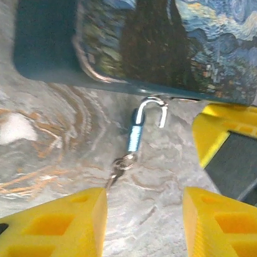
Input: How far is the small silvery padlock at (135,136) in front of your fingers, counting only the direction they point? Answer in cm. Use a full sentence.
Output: Only counting the approach direction, the small silvery padlock at (135,136) is forward of the fingertip plane by 10.9 centimeters.
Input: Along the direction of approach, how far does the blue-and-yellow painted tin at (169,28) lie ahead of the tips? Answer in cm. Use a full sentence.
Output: The gripper's remaining advance to be level with the blue-and-yellow painted tin at (169,28) is 5.5 centimeters.
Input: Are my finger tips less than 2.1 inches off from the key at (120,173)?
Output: no
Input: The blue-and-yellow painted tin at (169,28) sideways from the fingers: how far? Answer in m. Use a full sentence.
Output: Measured left/right from the fingertips, the blue-and-yellow painted tin at (169,28) sits 0.012 meters to the right.
